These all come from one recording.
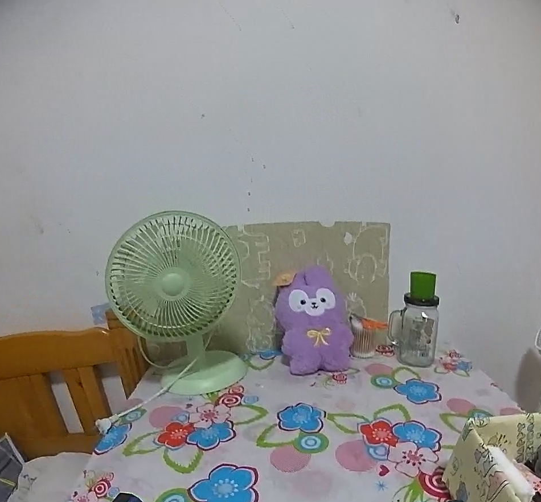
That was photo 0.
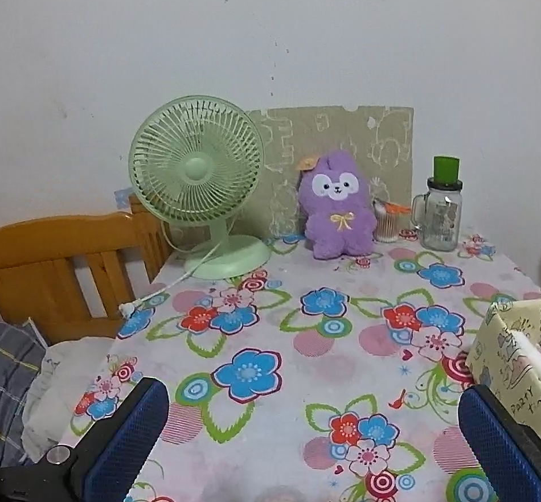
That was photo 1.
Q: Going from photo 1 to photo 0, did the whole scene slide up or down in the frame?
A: down
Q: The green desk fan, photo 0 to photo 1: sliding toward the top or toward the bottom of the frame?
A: toward the top
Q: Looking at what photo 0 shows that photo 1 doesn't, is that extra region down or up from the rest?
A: up
